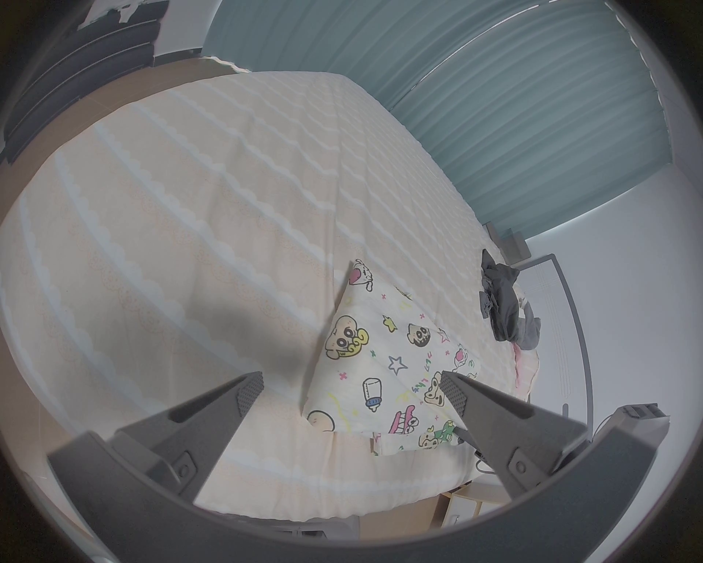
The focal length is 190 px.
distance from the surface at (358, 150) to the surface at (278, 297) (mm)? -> Around 426 mm.
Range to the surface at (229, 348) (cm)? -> Around 14.8 cm.
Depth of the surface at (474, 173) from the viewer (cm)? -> Around 118.7 cm.
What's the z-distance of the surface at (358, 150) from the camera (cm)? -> Around 41.9 cm.
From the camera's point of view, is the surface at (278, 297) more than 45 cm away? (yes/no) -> No.
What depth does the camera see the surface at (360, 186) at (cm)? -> Around 36.1 cm.
